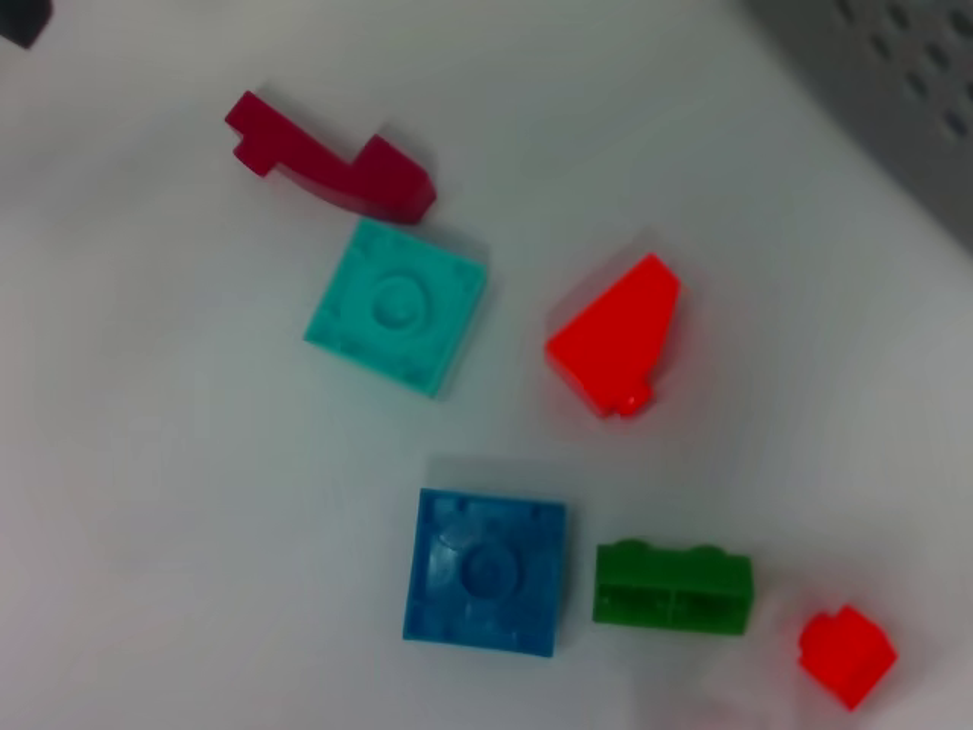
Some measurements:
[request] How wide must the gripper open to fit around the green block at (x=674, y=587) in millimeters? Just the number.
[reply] 16
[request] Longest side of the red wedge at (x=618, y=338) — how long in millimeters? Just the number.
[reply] 31
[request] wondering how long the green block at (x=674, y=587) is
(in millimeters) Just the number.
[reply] 31
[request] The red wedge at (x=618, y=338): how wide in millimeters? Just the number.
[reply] 20
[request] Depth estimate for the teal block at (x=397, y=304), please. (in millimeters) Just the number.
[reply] 207
